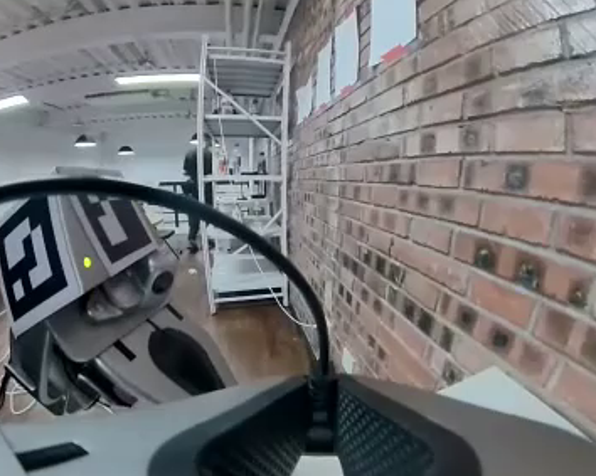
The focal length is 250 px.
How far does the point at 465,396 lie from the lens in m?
0.259

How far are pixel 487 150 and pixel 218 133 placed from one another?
6.648 ft

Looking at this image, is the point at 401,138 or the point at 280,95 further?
the point at 280,95

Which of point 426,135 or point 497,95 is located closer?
point 497,95

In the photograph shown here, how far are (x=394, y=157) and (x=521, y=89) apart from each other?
0.330 meters

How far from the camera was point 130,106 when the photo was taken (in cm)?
354.2

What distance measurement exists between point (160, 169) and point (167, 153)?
265 millimetres

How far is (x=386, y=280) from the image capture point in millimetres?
624

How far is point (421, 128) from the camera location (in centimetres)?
46.7

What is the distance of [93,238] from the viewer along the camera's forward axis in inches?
4.31

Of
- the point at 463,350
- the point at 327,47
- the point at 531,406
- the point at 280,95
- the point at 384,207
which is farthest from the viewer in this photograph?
the point at 280,95

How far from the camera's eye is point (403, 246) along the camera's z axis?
1.814 ft

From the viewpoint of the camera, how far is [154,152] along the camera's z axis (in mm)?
3802

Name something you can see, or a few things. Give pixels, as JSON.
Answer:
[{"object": "black plug", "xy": [319, 409]}]

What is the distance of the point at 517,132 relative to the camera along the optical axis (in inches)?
10.39

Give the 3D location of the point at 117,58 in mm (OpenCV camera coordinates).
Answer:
(-2604, -2526, 2806)

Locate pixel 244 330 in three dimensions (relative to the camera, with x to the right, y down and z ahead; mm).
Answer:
(-369, 629, 1673)

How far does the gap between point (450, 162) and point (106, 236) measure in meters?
0.483
